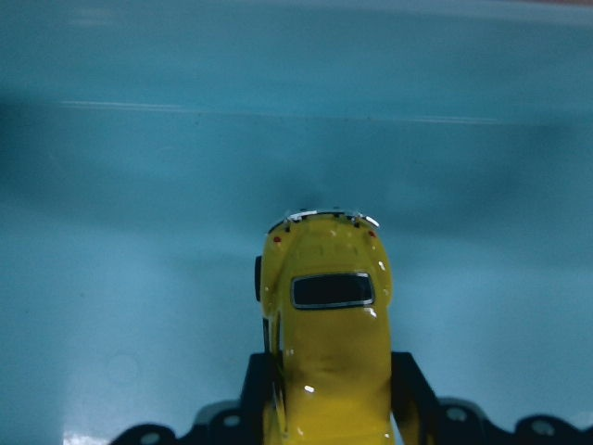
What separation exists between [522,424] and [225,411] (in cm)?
7.4

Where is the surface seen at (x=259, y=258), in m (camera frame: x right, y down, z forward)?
(-0.015, 0.014, 0.170)

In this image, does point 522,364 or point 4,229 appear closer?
point 4,229

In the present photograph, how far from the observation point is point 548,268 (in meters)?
0.202

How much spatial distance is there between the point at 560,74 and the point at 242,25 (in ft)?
0.386

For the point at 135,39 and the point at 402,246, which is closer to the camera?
the point at 135,39

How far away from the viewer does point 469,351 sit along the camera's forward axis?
0.666ft

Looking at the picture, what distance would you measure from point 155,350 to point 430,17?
0.167 m

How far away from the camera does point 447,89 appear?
173 mm

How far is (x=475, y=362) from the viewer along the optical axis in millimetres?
204

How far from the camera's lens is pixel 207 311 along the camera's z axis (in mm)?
190

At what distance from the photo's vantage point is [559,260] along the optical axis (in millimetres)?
202

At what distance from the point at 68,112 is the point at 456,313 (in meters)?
0.191

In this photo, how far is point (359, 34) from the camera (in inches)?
5.30

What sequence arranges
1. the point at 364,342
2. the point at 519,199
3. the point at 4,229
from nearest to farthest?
the point at 364,342, the point at 4,229, the point at 519,199

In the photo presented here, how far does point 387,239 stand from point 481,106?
0.230 feet

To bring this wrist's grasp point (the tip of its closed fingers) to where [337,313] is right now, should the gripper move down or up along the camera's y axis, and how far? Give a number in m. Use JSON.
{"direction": "up", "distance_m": 0.029}

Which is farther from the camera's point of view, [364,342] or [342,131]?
[342,131]

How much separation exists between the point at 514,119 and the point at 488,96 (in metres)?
0.025

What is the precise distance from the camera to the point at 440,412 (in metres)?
0.112

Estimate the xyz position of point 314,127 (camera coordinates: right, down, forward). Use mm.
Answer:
(7, -41, 188)

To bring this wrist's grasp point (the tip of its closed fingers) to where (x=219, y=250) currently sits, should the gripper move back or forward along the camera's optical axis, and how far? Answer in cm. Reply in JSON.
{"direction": "forward", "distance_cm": 2.8}

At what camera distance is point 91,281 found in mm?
184

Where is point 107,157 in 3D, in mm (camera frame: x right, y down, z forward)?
(-80, -27, 180)

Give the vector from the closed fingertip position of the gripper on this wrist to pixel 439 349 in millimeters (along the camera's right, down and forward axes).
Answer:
(54, 2, 42)

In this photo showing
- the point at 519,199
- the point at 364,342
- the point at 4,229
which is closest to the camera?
the point at 364,342

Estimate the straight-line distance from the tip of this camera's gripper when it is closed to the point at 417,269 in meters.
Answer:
0.067
